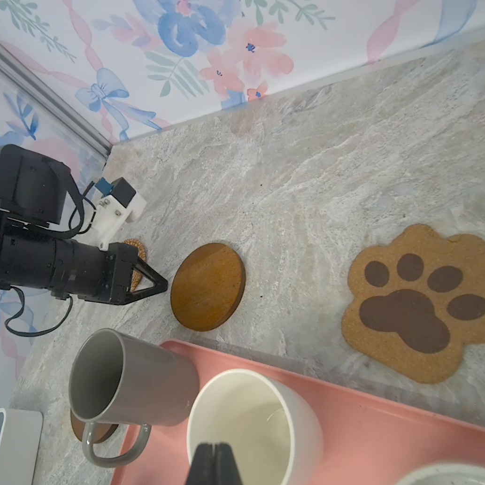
the paw-shaped coaster located at column 432, row 304 distance from fingertips:
0.243 metres
approach-axis distance from fingertips to the scratched brown wooden coaster located at column 210, row 278:
0.294 metres
